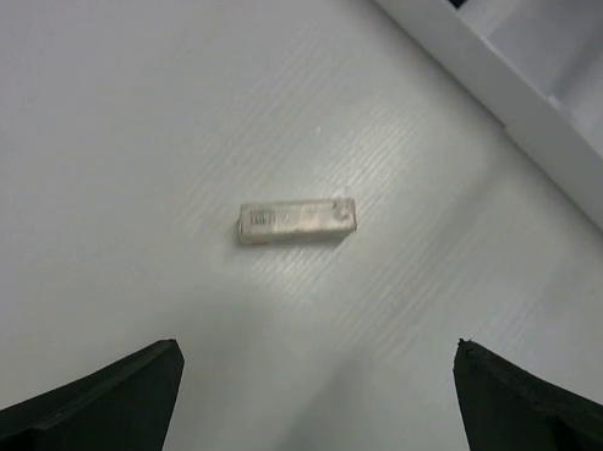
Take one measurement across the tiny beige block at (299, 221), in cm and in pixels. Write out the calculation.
True size ≈ 5.5 cm
Endpoints: (239, 225), (356, 218)
Apparent size = √((356 − 239)² + (225 − 218)²) = 117 px
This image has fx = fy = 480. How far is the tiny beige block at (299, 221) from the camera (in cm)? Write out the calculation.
Depth = focal length × true size ÷ apparent size = 480 × 5.5 ÷ 117 = 22.6 cm
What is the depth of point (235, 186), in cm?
24.6
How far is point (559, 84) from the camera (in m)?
0.279
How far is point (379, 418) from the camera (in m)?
0.256
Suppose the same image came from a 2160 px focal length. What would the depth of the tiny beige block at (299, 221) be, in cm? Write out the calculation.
Depth = focal length × true size ÷ apparent size = 2160 × 5.5 ÷ 117 = 101.5 cm
